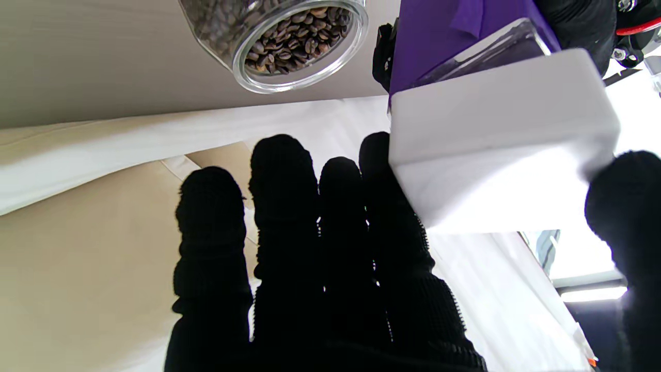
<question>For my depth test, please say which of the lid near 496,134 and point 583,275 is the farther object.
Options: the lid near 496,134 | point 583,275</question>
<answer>point 583,275</answer>
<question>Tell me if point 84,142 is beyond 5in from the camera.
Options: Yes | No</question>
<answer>Yes</answer>
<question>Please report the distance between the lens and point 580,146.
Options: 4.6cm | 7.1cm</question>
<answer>7.1cm</answer>
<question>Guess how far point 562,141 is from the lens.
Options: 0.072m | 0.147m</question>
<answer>0.072m</answer>
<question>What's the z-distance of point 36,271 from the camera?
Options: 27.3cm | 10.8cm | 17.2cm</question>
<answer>27.3cm</answer>
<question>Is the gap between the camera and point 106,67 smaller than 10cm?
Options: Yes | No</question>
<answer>No</answer>
